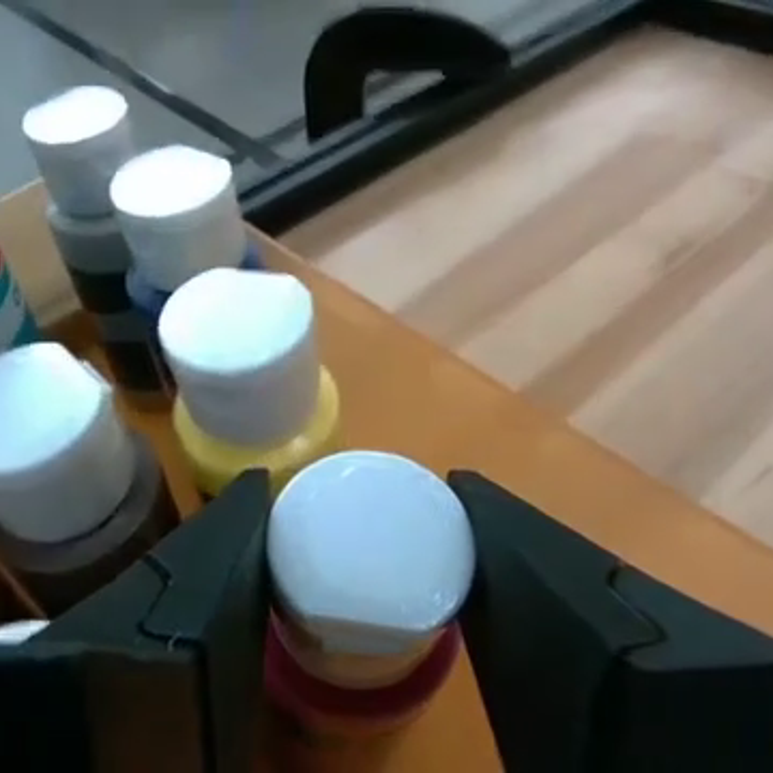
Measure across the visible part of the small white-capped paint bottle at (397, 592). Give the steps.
Real size ~ 2.3 cm
Endpoints: (275, 592), (464, 592)
Apparent size = 464 - 275 = 189 px
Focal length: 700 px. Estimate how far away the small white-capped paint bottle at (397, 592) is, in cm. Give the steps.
Distance = focal length * real size / apparent size = 700 * 2.3 / 189 = 8.5 cm
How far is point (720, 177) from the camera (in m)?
0.294
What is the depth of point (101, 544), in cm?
11.3
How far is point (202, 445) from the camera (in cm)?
12.5
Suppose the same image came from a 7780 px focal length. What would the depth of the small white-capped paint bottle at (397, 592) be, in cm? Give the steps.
Distance = focal length * real size / apparent size = 7780 * 2.3 / 189 = 94.7 cm
